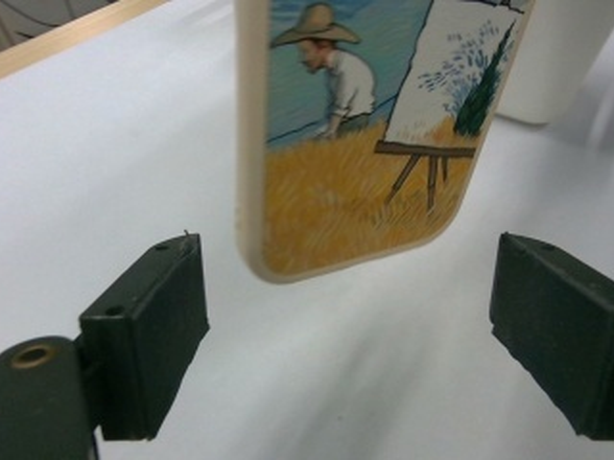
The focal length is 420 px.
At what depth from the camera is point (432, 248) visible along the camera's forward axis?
21.3 centimetres

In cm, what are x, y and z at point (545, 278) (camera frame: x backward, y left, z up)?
(-8.2, -4.8, -1.0)

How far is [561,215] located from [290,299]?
0.505ft

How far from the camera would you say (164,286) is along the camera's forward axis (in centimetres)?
7.7

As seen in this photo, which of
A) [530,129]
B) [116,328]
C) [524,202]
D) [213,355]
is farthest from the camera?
[530,129]

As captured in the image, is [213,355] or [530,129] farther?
[530,129]

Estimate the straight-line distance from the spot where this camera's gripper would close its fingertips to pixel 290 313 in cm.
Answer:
8.7

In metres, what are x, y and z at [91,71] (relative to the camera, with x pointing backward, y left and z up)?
(-0.337, 0.174, 0.128)

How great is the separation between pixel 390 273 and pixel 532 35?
0.154 metres

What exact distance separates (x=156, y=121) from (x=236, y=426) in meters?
0.214

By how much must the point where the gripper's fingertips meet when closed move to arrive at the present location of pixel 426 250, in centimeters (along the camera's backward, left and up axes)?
(-9.9, -5.0, -0.3)

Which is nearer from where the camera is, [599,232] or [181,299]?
[181,299]

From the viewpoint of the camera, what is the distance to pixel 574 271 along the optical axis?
0.078 metres

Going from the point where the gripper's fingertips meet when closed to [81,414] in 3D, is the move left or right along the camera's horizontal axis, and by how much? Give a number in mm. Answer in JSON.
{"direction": "left", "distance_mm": 39}

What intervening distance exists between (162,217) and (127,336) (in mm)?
177

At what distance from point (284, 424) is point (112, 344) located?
4.46 inches

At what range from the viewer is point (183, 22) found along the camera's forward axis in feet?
1.297

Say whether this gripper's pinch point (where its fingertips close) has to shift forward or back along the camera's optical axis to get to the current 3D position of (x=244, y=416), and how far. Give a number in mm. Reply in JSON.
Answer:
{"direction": "forward", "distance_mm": 49}

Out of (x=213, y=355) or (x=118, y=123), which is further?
(x=118, y=123)

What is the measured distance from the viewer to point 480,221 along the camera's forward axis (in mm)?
224

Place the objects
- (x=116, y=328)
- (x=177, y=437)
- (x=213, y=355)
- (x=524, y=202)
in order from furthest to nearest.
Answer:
1. (x=524, y=202)
2. (x=213, y=355)
3. (x=177, y=437)
4. (x=116, y=328)

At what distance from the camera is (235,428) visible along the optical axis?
0.160 m

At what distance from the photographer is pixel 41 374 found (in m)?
0.059

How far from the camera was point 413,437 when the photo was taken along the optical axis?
156mm

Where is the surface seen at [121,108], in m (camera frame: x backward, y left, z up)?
(-0.303, 0.134, 0.088)

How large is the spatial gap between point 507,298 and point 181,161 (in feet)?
0.711

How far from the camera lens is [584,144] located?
259mm
